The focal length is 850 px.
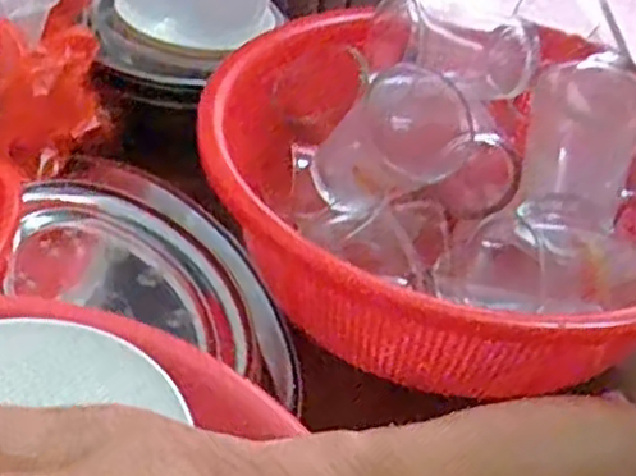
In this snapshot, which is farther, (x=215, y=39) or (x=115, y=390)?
(x=215, y=39)

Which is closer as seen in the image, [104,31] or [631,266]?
[631,266]

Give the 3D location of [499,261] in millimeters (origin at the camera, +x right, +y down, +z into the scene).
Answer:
(104, 14, 499)

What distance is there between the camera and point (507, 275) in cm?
50.0

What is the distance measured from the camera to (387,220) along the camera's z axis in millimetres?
435

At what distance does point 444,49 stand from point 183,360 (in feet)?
0.973

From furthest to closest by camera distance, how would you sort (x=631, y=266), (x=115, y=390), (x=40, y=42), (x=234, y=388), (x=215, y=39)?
(x=215, y=39), (x=40, y=42), (x=631, y=266), (x=234, y=388), (x=115, y=390)

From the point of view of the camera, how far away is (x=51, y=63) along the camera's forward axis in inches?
18.97

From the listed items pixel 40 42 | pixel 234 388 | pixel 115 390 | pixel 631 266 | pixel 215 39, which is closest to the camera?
pixel 115 390

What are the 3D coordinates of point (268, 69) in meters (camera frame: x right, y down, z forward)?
(-0.030, -0.098, 0.512)

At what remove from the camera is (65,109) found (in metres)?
0.530

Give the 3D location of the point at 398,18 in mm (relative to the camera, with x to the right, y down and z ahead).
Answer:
(45, -124, 505)

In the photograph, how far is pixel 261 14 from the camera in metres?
0.606

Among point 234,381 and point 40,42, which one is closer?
point 234,381

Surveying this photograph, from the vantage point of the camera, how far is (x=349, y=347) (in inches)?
16.77

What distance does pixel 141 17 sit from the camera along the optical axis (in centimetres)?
59.2

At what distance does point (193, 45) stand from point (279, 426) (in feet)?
1.157

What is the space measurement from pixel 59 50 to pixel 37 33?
1.5 cm

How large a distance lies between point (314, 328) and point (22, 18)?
0.805ft

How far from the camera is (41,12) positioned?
0.495m

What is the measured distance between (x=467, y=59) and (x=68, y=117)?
0.248 m

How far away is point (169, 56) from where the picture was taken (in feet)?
1.954

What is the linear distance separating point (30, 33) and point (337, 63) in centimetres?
17.8
